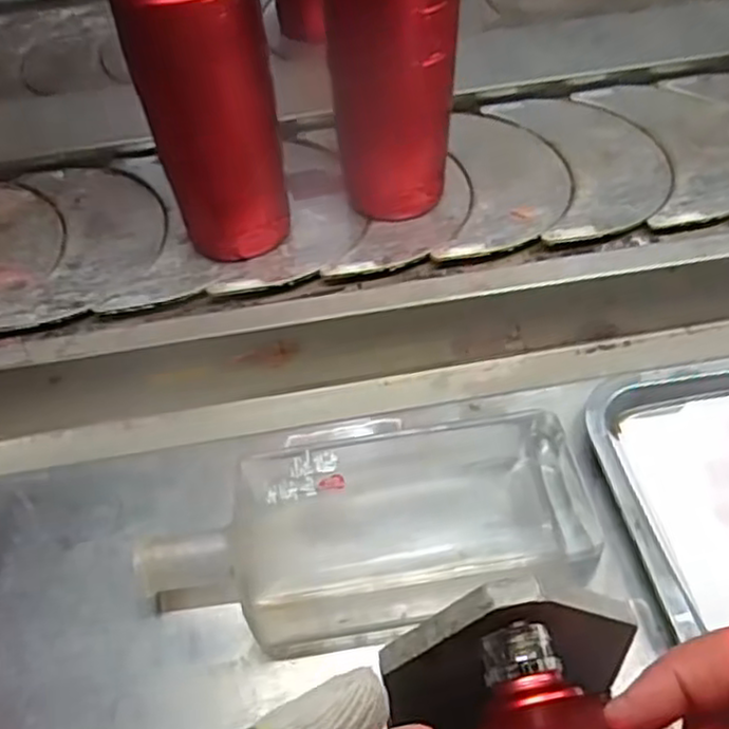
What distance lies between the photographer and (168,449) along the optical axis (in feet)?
1.583

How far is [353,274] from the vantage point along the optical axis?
0.513 metres

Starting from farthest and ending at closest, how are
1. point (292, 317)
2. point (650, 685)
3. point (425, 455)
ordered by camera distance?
point (292, 317) → point (425, 455) → point (650, 685)

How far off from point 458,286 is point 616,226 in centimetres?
12.7

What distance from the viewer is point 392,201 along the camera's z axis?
53.5 cm

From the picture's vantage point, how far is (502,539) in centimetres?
35.8

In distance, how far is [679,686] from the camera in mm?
206

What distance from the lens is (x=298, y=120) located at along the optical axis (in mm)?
657

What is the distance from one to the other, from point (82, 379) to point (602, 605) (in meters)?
0.350

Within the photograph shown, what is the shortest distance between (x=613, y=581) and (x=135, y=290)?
35.4cm

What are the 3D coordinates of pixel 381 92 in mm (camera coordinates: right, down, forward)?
(11, -172, 476)

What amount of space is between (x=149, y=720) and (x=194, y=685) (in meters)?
0.025

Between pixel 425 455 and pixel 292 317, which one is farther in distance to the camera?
pixel 292 317

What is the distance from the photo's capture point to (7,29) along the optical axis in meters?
0.792

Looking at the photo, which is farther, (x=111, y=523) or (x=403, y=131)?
(x=403, y=131)

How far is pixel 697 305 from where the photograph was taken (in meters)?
0.518

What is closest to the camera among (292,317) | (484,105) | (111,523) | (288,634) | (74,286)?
(288,634)

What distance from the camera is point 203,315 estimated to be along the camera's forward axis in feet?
1.589

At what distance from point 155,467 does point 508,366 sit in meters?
0.247

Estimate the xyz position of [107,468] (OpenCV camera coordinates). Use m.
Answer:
(-0.161, 0.065, 0.471)

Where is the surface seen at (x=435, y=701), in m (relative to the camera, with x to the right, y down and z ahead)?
(0.030, 0.140, 0.313)

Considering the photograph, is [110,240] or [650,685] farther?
[110,240]

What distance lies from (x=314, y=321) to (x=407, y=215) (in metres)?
0.122
